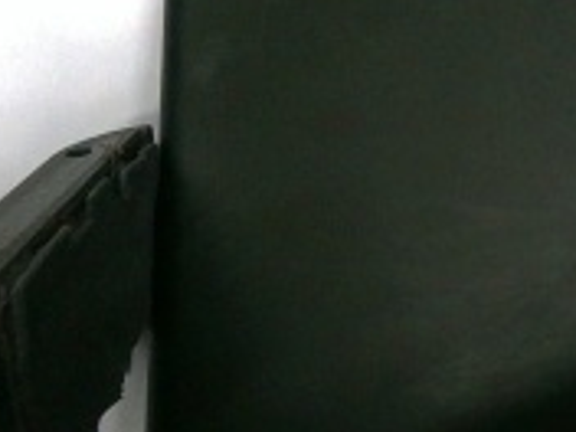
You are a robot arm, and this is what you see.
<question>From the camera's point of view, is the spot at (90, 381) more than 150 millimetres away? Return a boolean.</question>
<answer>False</answer>
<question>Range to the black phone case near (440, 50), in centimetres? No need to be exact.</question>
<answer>Roughly 9 centimetres</answer>
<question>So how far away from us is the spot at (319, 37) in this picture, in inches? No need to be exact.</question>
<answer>Roughly 4 inches</answer>
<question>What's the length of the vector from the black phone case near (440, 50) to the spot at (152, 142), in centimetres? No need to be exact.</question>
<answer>Roughly 4 centimetres</answer>
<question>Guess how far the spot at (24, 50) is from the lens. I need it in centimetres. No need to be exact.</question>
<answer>Roughly 11 centimetres</answer>
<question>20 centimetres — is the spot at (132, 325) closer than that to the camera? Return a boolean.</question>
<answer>True</answer>
